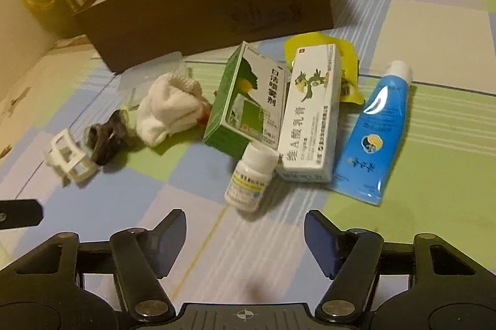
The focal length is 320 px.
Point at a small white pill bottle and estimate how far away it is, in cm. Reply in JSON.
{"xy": [253, 171], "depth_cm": 22.7}
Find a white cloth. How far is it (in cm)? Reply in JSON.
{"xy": [173, 106], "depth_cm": 28.5}
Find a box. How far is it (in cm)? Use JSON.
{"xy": [246, 112], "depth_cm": 25.4}
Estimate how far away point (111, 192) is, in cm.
30.5
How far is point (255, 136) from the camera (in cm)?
24.7
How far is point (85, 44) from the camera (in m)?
1.349
